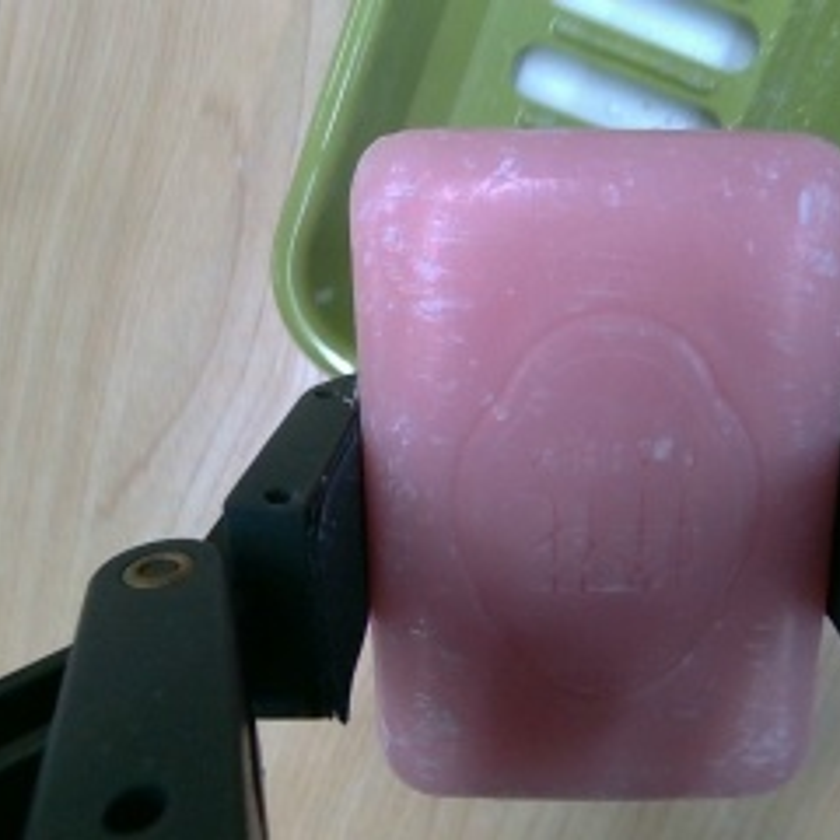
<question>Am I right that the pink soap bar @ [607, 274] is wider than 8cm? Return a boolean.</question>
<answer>False</answer>
